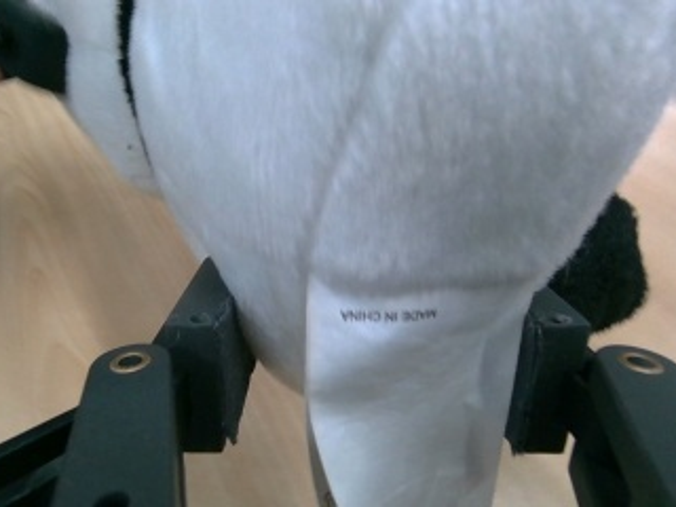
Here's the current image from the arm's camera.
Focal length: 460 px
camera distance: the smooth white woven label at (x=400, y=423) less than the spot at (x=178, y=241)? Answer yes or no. Yes.
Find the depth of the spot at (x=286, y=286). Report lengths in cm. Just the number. 7.1
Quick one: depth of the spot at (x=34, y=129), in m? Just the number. 0.358
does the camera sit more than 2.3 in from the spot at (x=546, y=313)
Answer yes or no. Yes.
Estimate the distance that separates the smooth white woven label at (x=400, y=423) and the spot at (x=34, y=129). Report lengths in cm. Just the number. 40.2
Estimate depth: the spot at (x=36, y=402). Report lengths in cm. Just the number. 20.8
